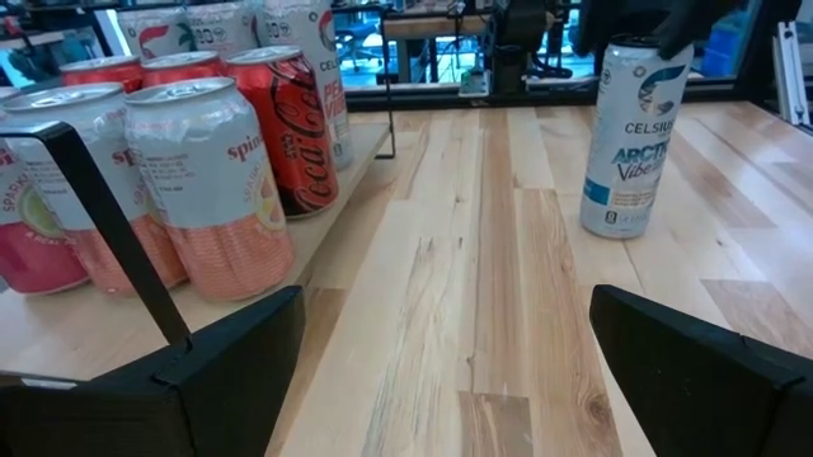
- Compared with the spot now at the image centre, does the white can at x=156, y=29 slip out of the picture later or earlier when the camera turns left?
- later
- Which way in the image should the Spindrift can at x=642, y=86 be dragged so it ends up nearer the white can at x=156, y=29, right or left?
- left
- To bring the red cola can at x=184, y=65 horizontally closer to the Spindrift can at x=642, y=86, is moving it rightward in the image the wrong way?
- no
